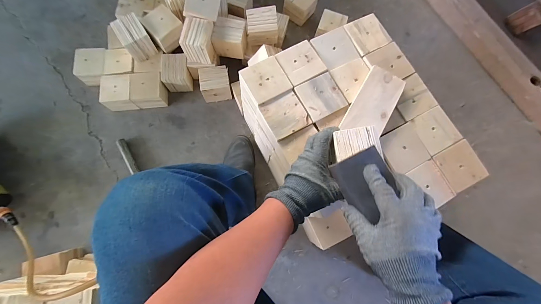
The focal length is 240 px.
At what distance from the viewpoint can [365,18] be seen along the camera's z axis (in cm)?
60.5

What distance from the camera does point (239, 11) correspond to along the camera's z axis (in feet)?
2.800

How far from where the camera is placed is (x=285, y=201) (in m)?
0.377

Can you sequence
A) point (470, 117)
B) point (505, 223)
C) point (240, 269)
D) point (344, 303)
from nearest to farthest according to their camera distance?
point (240, 269), point (344, 303), point (505, 223), point (470, 117)

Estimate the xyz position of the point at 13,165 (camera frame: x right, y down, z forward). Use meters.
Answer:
(-0.879, 0.046, 0.834)

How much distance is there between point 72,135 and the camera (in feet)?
2.740

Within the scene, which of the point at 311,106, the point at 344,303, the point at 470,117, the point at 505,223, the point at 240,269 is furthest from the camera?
the point at 470,117

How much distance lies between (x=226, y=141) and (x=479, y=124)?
36.20 inches

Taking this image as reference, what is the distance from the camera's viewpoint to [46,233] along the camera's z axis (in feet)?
2.495

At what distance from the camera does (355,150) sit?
16.38 inches

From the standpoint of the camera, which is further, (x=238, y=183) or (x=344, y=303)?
(x=344, y=303)

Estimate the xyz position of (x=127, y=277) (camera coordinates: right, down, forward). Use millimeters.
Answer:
(-159, 138, 271)

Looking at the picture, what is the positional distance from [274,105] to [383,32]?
0.338 m

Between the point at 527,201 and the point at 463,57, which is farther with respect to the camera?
the point at 463,57

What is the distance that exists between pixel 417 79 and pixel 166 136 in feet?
2.473

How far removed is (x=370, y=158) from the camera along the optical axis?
37.7 cm

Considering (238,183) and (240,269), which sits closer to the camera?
(240,269)

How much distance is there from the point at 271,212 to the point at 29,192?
92.9 cm

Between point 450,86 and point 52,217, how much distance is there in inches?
57.90

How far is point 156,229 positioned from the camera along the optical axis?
11.06 inches

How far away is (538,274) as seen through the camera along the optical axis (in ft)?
2.587

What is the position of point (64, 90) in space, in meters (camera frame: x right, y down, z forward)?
(-0.732, -0.218, 0.864)

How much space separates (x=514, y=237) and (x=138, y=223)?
1.106 m
